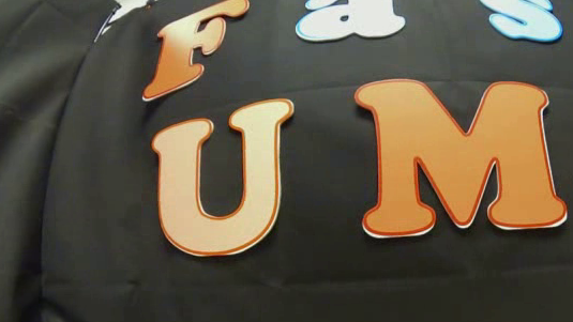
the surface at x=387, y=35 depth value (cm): 62.7
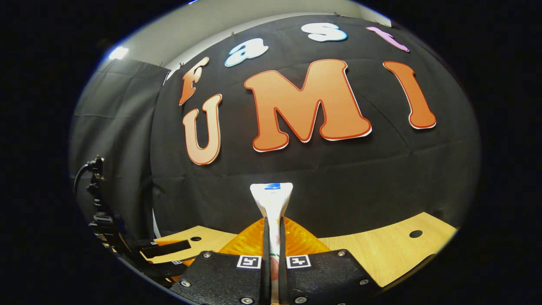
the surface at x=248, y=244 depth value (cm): 8.0
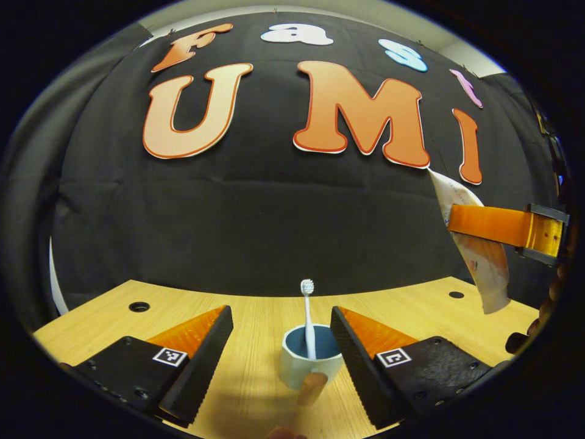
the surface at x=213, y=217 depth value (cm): 43.6
